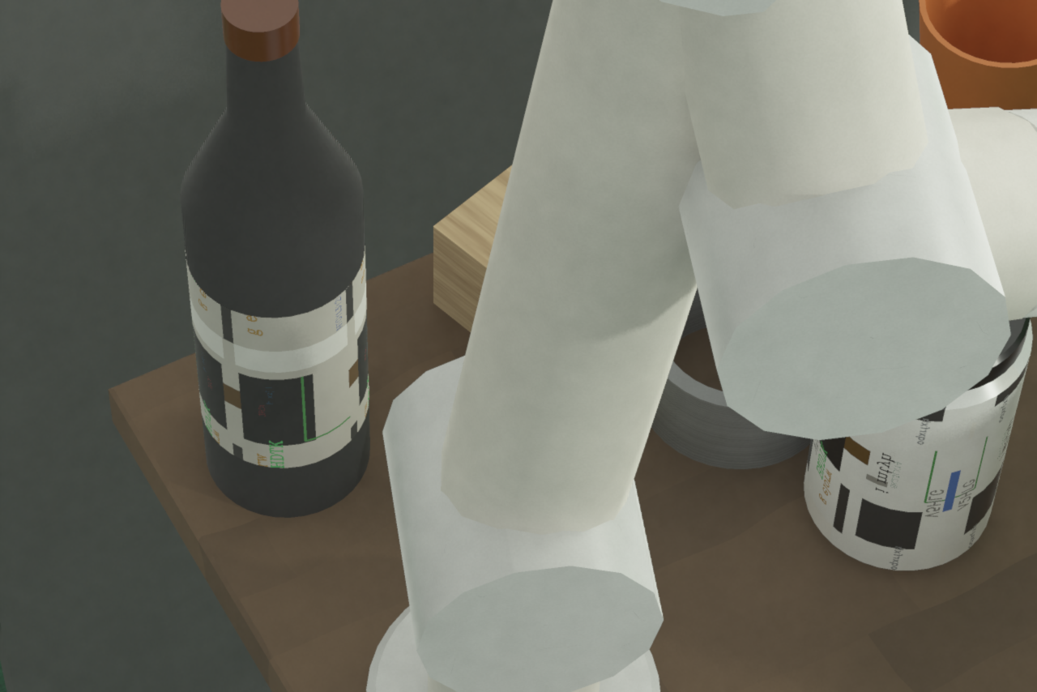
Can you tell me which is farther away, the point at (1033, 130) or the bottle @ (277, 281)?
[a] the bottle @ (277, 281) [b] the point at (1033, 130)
a
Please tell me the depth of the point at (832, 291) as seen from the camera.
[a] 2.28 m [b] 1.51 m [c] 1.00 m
c
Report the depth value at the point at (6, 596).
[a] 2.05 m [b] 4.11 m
a
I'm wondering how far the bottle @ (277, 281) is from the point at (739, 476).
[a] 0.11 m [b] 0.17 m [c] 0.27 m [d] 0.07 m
c
